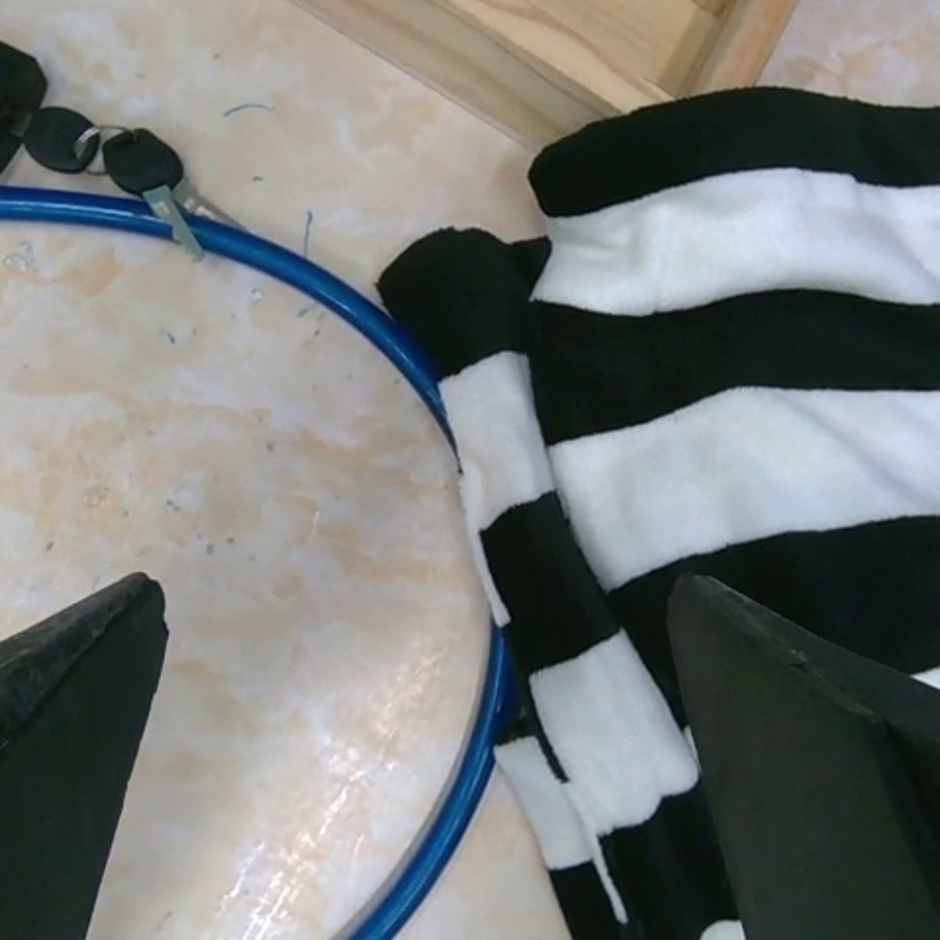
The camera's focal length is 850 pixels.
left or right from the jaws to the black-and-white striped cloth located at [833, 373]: right
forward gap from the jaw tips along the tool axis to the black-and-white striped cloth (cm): 15.2
